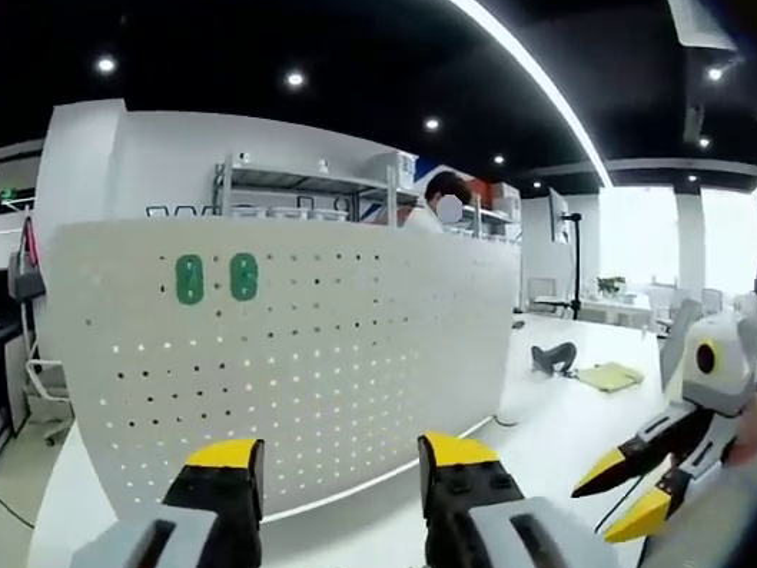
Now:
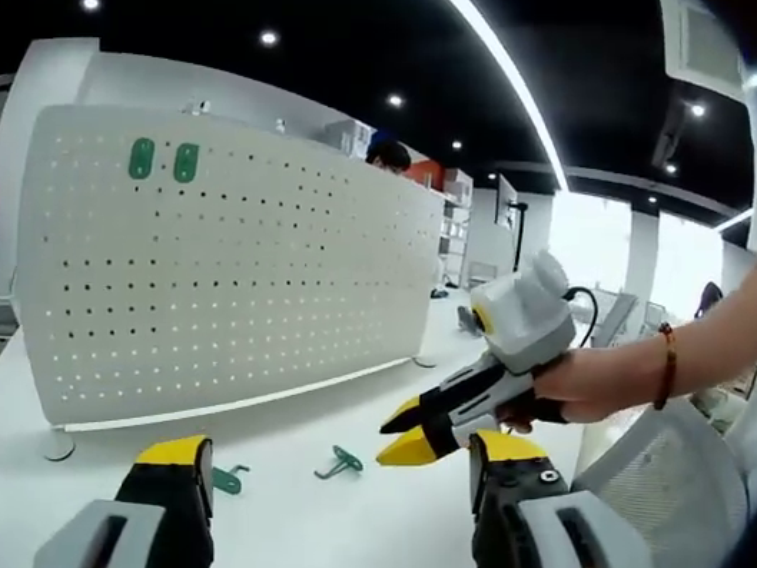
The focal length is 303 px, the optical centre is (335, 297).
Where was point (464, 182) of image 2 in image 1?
[512, 196]
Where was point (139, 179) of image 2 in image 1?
[191, 304]
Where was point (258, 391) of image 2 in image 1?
[345, 486]
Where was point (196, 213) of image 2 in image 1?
[265, 333]
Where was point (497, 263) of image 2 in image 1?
[555, 276]
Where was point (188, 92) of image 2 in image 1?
[225, 144]
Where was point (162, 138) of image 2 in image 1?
[209, 252]
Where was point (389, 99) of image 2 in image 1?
[426, 124]
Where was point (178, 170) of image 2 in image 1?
[236, 288]
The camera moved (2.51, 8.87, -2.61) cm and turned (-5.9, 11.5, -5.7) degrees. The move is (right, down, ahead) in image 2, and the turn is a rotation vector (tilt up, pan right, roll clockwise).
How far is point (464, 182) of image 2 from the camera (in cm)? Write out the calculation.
In image 1: (512, 196)
Lens distortion: too large to triangulate
Depth by eye ≈ 470.9 cm
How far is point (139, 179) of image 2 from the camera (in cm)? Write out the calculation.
In image 1: (191, 304)
Lens distortion: too large to triangulate
Depth by eye ≈ 24.9 cm
